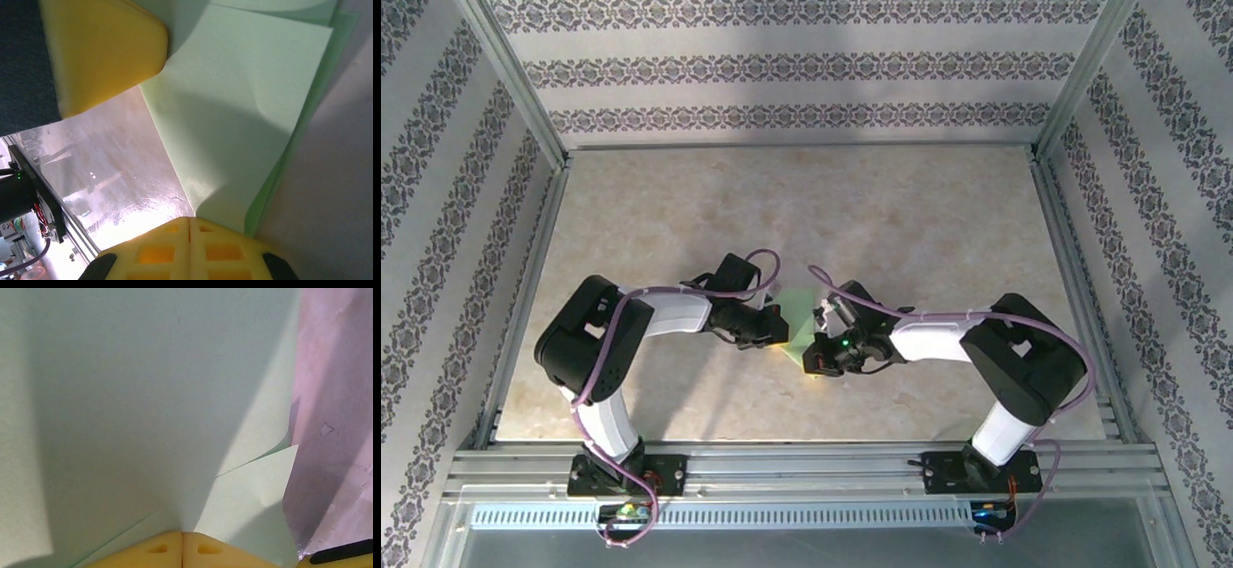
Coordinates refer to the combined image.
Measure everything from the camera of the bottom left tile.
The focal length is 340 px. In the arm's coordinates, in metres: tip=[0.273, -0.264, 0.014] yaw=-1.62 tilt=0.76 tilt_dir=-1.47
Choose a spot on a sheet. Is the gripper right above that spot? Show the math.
Sheet: pixel (124, 369)
Spot straight below the gripper: (178, 547)
Offset right in the picture ~ -0.016 m
Offset up in the picture ~ 0.051 m
Picture right, in the arm's axes = (cos(yaw), sin(yaw)) = (cos(-1.62), sin(-1.62)) = (-0.049, -0.999)
Picture up, in the arm's axes = (-sin(yaw), cos(yaw)) = (0.999, -0.049)
Move = offset right * picture right + offset up * picture up = -0.016 * (-0.049, -0.999) + 0.051 * (0.999, -0.049) = (0.052, 0.013) m
New position = tip + move = (0.273, -0.264) + (0.052, 0.013) = (0.325, -0.251) m
Length of the move = sqrt(0.052**2 + 0.013**2) = 0.054 m
Lined up (within 0.02 m)? 0.054 >= 0.02, so no
